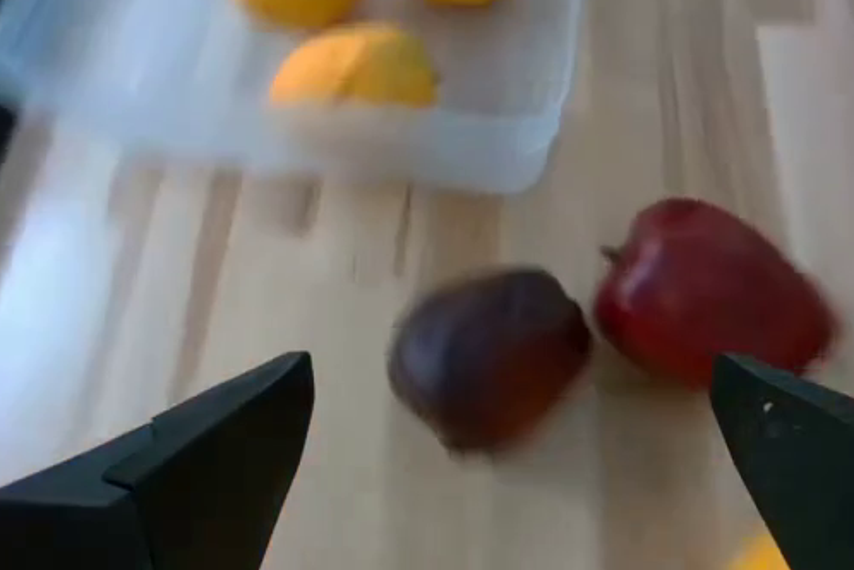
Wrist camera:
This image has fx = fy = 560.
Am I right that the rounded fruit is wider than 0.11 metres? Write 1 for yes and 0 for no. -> 0
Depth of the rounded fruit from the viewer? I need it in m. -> 0.185
